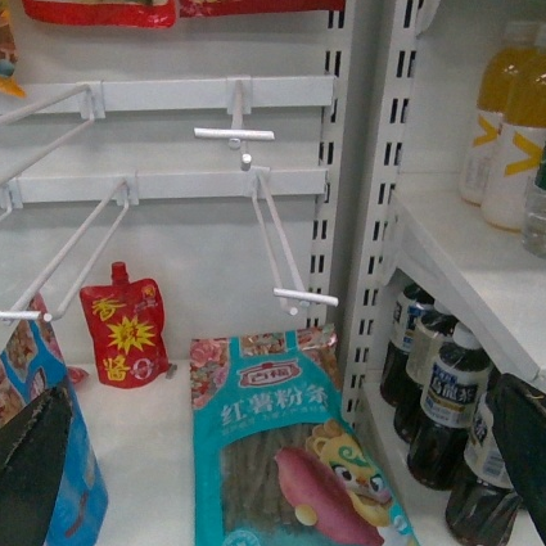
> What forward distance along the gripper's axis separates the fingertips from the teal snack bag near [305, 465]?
26.7 cm along the approach axis.
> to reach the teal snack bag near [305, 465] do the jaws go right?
yes
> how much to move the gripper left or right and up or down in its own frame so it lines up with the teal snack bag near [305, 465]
Move 6.5 cm right and 32.6 cm down.
